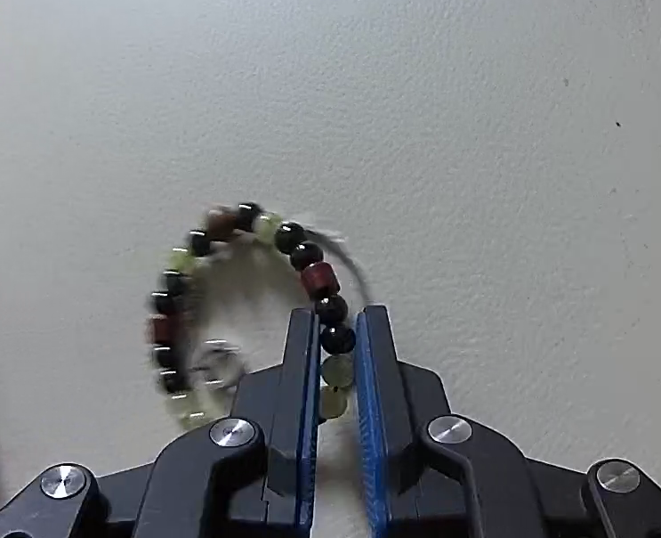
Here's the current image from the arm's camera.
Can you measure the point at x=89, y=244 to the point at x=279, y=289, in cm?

7.0

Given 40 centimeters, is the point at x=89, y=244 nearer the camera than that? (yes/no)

Yes.

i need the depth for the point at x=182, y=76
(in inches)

6.8

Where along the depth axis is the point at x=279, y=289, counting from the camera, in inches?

5.9

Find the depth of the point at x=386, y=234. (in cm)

14.4

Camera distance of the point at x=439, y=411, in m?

0.091

